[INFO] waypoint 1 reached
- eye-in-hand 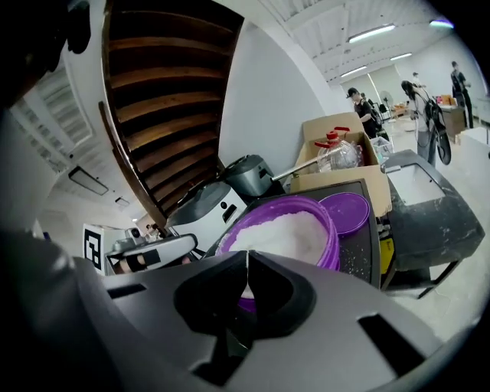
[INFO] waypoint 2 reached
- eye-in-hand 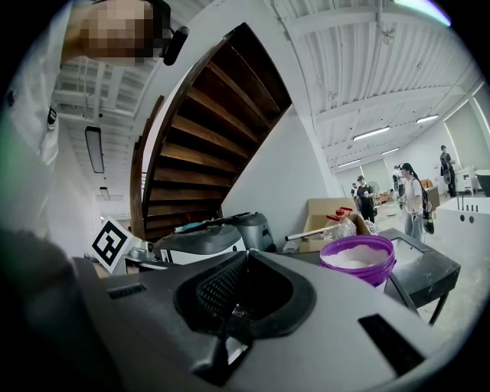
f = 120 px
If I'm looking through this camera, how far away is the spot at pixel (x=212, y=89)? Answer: about 831 mm
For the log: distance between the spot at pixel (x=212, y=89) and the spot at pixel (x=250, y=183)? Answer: about 1295 mm
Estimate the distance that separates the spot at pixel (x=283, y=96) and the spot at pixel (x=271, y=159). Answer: about 933 mm
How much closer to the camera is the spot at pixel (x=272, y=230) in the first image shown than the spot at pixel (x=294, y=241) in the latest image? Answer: 1056 mm
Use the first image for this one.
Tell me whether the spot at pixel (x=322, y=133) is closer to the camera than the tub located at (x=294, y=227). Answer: nope
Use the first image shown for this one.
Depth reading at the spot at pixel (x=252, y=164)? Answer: about 1224 mm
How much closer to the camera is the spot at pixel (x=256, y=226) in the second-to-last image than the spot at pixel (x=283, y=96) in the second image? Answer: 1067 mm
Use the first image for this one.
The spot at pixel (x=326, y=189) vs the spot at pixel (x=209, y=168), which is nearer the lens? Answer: the spot at pixel (x=326, y=189)
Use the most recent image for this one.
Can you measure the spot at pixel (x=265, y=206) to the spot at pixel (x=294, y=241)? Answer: about 629 mm
